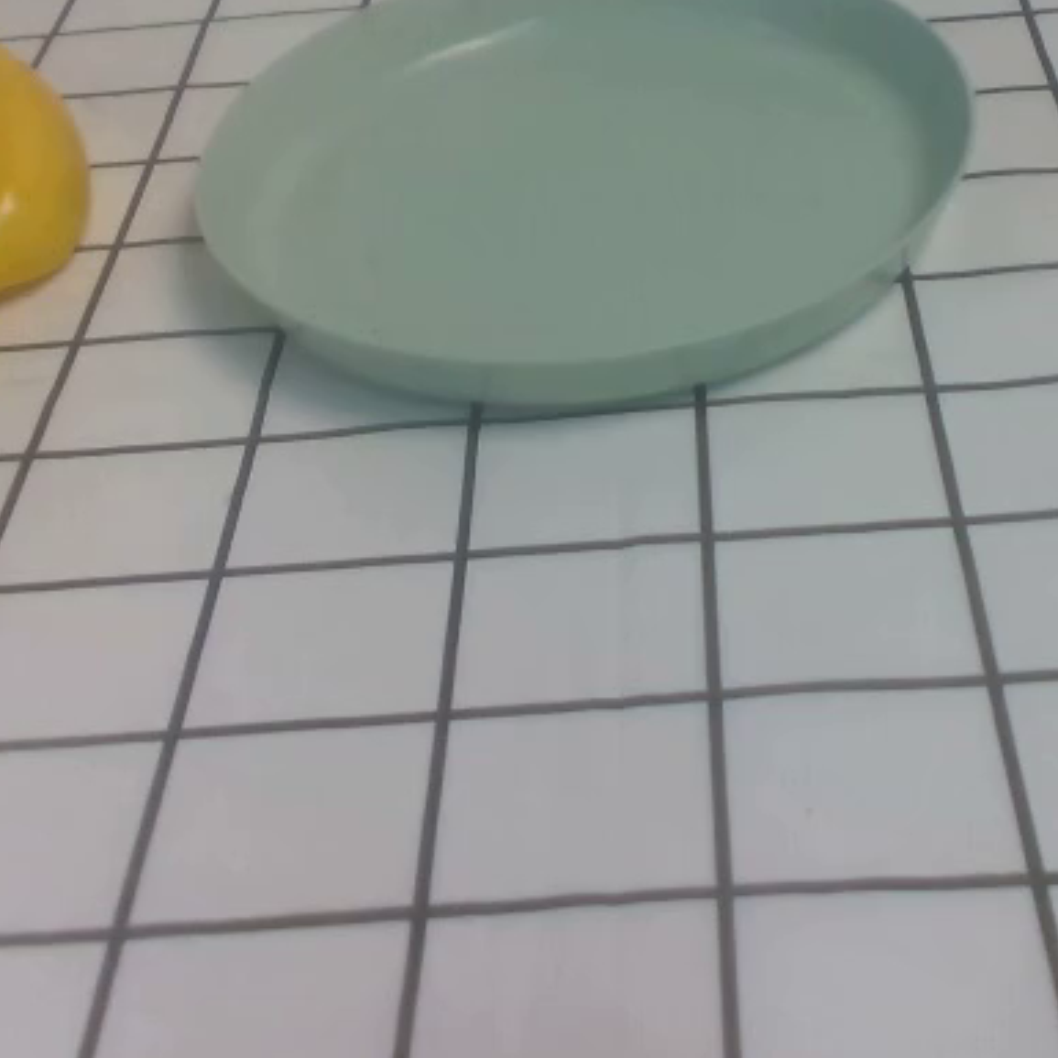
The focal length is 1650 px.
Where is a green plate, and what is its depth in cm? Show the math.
Position in the image: (583, 179)
Endpoints: (195, 198), (964, 166)
Span in the image = sqrt((964 - 195)^2 + (198 - 166)^2) = 770 px
Real span ≈ 18.2 cm
Distance = focal length * real span / span in the image = 1650 * 18.2 / 770 = 39.0 cm
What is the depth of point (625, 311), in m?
0.37
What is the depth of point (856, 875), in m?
0.26
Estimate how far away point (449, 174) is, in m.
0.42
